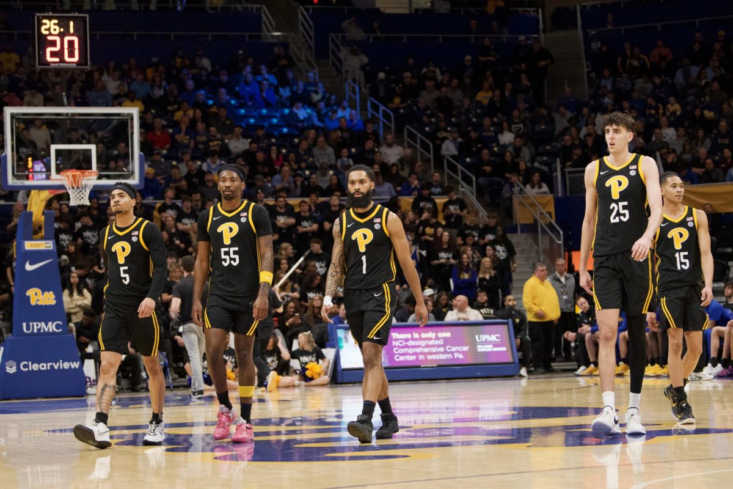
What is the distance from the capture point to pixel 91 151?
15.8 m

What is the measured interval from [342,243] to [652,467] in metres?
3.41

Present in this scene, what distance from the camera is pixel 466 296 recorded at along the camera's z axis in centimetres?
2023

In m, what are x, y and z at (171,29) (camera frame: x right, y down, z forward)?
(-5.40, -5.97, 28.67)

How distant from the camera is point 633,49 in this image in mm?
30141

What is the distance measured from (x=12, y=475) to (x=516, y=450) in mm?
3465

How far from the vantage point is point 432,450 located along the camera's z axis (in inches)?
299

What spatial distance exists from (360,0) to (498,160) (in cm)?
938

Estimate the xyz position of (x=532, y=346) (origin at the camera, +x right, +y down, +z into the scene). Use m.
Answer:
(3.16, 1.94, 19.61)

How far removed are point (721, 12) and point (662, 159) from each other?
881 centimetres

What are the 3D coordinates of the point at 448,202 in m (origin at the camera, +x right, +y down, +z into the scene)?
(1.78, -0.91, 22.45)

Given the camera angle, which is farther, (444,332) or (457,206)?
(457,206)

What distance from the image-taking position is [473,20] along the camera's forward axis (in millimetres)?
31922

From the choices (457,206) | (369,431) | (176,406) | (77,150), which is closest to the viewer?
(369,431)

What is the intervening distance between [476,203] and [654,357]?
7390 mm

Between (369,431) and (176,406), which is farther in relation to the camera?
(176,406)

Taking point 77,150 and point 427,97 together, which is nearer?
point 77,150

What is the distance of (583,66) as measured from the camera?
3162cm

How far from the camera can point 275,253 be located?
20047mm

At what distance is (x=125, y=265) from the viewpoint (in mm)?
9008

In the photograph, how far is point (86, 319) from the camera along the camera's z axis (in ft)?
56.9

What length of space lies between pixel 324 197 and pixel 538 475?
16533 mm

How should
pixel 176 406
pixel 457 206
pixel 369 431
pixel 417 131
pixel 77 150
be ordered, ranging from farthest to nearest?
pixel 417 131, pixel 457 206, pixel 77 150, pixel 176 406, pixel 369 431
